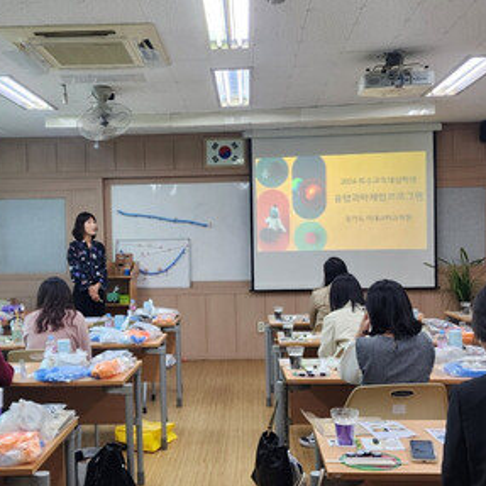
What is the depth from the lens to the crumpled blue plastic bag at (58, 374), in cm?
346.5
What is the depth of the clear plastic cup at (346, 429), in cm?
226.4
